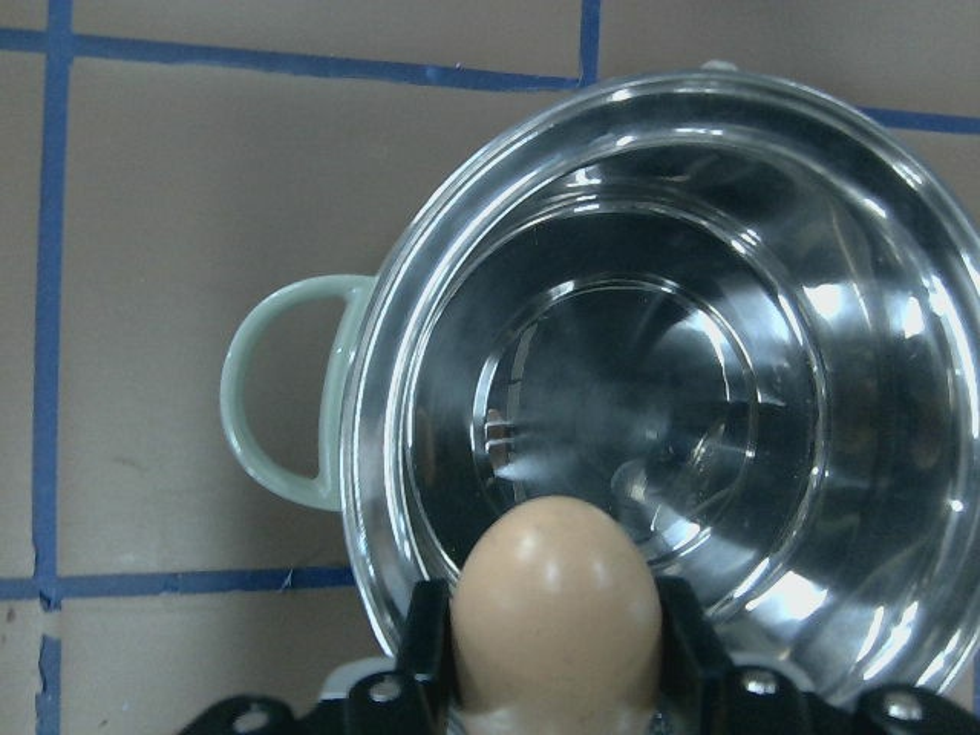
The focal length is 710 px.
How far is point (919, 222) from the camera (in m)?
0.25
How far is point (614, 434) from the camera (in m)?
0.31
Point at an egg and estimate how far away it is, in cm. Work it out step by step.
Position in the image: (556, 619)
Edges: (450, 615), (660, 615)
Span in pixels = 660 - 450 = 210 px
Actual span ≈ 4.1 cm
Distance from the camera = focal length × actual span / span in pixels = 710 × 4.1 / 210 = 13.9 cm
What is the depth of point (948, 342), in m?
0.26
